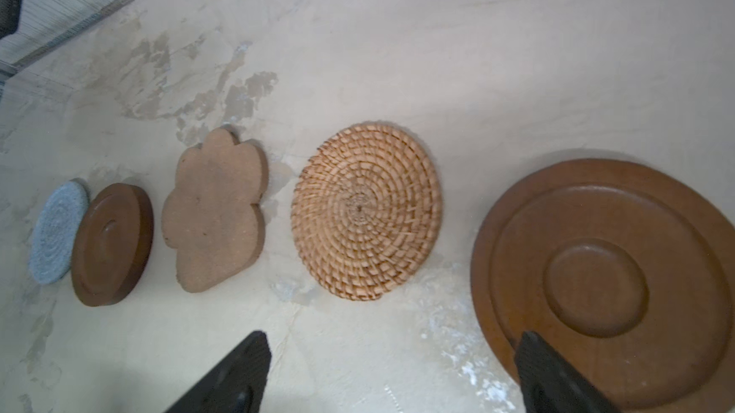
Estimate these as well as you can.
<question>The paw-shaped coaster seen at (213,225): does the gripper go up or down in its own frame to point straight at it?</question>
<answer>down</answer>
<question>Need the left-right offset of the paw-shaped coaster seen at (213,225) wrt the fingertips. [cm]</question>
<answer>left by 14.2</answer>
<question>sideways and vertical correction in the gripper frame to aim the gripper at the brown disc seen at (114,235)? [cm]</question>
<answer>left by 26.9, then down by 7.6</answer>
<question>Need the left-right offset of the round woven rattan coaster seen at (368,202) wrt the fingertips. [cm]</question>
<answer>left by 1.4</answer>
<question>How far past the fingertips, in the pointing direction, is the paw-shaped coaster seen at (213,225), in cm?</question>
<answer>13.2</answer>
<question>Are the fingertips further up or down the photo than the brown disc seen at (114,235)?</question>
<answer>down</answer>
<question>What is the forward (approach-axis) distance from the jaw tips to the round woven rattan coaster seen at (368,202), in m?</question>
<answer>0.099</answer>
